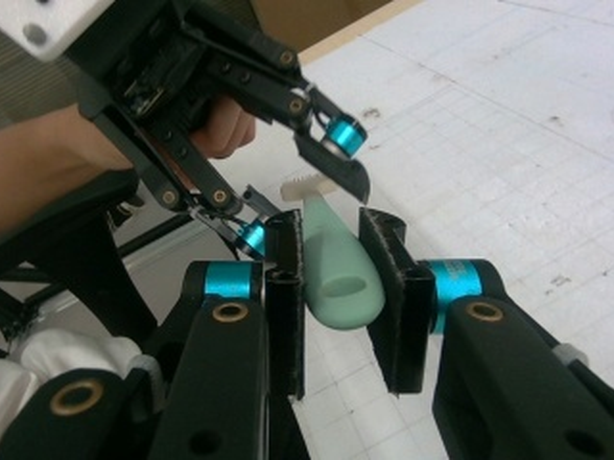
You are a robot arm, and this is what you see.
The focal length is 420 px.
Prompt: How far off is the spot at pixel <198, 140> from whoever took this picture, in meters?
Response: 0.22m

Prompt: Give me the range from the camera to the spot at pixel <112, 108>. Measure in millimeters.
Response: 175mm

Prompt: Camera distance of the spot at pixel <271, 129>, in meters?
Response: 0.46m

